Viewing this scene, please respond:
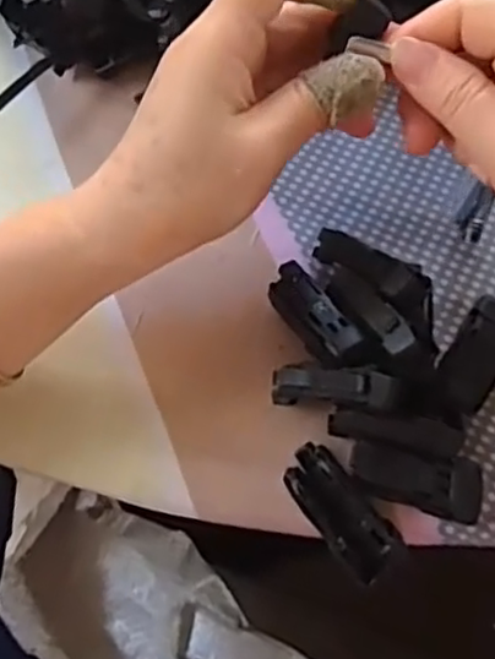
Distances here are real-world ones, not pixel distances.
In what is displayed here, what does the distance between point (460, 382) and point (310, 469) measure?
6.7cm

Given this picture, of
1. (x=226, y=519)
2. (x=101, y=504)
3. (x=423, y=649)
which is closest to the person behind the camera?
(x=226, y=519)

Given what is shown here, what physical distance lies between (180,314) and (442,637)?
40.2 centimetres

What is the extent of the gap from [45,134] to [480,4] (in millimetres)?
207

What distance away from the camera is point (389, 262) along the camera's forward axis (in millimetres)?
306

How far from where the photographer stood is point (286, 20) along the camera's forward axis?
260mm

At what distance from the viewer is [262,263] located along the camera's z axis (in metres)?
0.336

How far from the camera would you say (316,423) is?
12.56 inches

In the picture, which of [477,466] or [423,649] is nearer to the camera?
[477,466]

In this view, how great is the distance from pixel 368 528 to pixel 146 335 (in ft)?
0.358

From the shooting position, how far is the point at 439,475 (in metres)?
0.308

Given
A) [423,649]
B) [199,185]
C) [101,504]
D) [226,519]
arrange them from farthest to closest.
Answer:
[423,649], [101,504], [226,519], [199,185]

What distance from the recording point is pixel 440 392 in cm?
31.6

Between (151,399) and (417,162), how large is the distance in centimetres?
15.8

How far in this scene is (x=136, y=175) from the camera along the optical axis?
242 mm

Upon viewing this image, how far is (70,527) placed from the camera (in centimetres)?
53.0

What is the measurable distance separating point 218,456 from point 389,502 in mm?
64

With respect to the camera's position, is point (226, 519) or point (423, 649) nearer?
point (226, 519)

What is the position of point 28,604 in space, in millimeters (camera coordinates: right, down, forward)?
(-138, 164, 525)

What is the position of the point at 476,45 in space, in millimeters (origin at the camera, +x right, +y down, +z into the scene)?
(74, -90, 241)

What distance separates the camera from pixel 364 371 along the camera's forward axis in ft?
0.974

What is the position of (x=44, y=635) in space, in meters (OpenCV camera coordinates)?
(-0.126, 0.180, 0.522)
